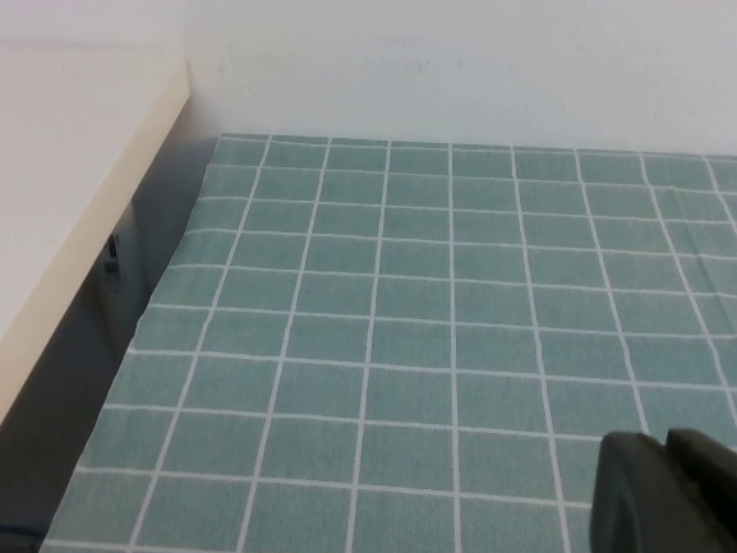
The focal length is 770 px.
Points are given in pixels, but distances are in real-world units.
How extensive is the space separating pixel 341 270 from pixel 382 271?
26 mm

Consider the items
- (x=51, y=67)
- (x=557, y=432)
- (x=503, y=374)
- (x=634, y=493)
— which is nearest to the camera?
(x=634, y=493)

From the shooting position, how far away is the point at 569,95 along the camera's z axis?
0.58 meters

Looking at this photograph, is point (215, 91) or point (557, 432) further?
point (215, 91)

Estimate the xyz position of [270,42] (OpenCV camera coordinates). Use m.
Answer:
(-0.073, -0.173, 0.581)

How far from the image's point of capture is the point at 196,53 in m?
0.59

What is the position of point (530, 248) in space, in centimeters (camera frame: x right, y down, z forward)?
(10.6, -1.8, 50.8)

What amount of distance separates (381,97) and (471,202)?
0.383 feet

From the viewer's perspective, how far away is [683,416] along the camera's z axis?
397mm

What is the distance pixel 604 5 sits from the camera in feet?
1.79

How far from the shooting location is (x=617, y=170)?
584mm

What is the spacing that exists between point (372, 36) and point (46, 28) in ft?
0.81

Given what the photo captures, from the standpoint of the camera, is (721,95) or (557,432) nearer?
(557,432)

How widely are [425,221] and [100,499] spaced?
0.912 feet

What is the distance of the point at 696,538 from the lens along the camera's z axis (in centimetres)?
8.3

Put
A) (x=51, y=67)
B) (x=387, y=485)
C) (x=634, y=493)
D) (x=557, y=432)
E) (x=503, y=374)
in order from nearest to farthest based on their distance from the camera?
1. (x=634, y=493)
2. (x=387, y=485)
3. (x=557, y=432)
4. (x=503, y=374)
5. (x=51, y=67)

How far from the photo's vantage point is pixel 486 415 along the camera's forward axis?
0.40 m

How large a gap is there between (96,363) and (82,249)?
0.579 ft

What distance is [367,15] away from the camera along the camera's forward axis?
563mm

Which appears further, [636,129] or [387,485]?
[636,129]

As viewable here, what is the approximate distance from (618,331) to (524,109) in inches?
8.59

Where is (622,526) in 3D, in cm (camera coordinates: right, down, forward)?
(3.2, 3.2, 9.9)

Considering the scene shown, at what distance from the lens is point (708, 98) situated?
1.898 ft
